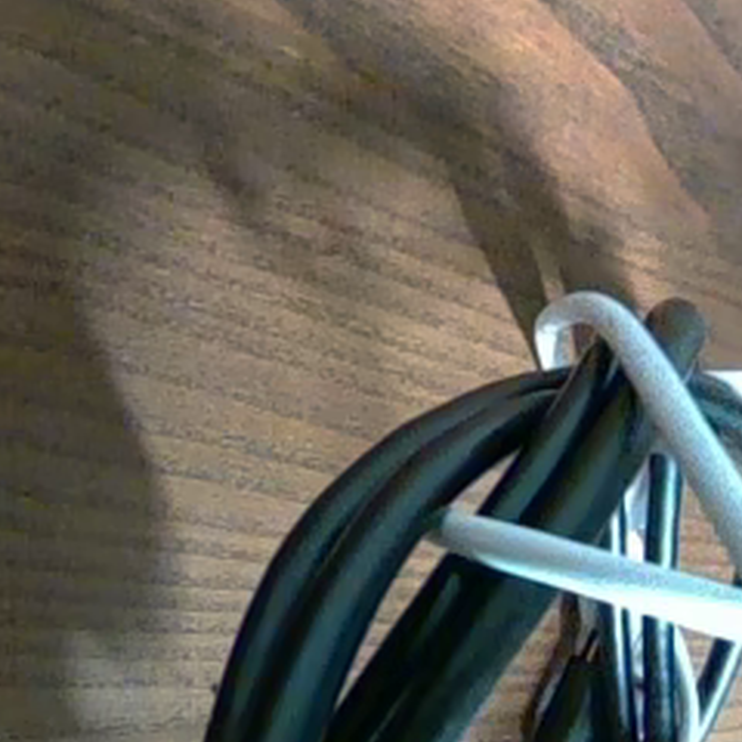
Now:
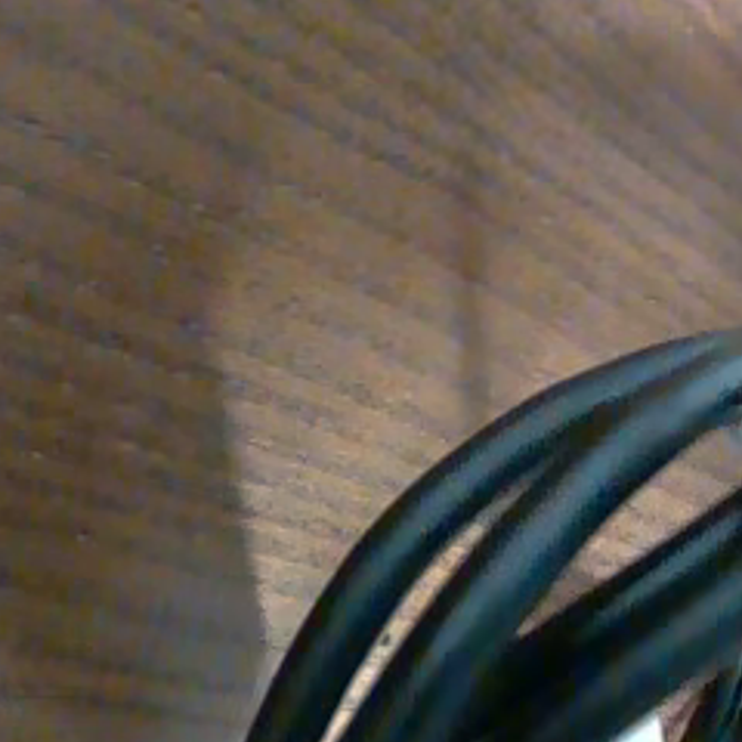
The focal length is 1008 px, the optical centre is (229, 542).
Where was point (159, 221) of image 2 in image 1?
out of view
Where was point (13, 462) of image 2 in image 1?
out of view
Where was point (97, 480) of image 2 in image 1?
out of view
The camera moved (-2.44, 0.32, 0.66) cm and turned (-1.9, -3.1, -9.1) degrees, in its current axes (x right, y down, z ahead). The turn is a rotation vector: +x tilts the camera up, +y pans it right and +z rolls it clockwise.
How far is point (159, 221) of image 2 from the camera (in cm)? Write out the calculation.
In image 1: out of view, so can't triangulate
Depth ≈ 7.8 cm
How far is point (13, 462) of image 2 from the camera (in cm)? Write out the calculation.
In image 1: out of view, so can't triangulate
Depth ≈ 8.0 cm
